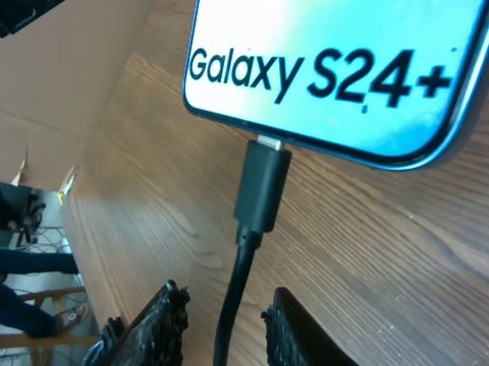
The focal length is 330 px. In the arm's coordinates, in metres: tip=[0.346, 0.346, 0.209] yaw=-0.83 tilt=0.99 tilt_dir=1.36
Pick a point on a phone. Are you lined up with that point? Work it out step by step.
Phone: pixel (351, 77)
Going straight down, the gripper lands at: (421, 295)
Error right in the picture ≈ 0.051 m, after correcting for the viewing angle (in raw pixels, the point is left of the landing spot)
Error up in the picture ≈ 0.039 m
Picture right, in the arm's axes = (cos(yaw), sin(yaw)) = (cos(-0.83), sin(-0.83)) = (0.675, -0.738)
Picture up, in the arm's axes = (-sin(yaw), cos(yaw)) = (0.738, 0.675)
Move = error right · picture right + error up · picture up = 0.051 · (0.675, -0.738) + 0.039 · (0.738, 0.675) = (0.063, -0.011) m
New position = tip + move = (0.346, 0.346) + (0.063, -0.011) = (0.409, 0.335) m
Distance to move = √(0.063² + (-0.011)²) = 0.064 m
Lined up (within 0.02 m)? 0.064 ≥ 0.02, so no
